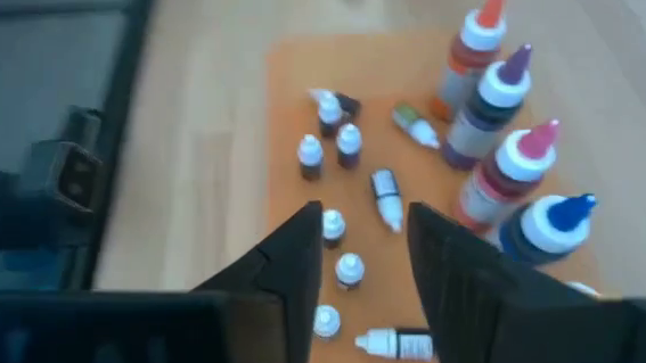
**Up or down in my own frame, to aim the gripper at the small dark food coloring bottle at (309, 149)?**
You'd move down.

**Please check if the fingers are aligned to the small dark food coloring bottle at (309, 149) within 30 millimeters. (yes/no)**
no

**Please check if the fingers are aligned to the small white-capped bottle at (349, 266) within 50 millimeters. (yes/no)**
no

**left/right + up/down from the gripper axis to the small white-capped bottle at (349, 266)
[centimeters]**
Move 0.1 centimeters to the right and 9.0 centimeters down.

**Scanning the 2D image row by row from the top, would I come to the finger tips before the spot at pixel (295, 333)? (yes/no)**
Yes.

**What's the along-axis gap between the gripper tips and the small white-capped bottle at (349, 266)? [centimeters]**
Approximately 10.7 centimeters.

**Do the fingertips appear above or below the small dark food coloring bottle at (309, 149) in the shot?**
In the shot, the fingertips are below the small dark food coloring bottle at (309, 149).

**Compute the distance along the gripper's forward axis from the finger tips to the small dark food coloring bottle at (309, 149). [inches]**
I'd say 6.7 inches.

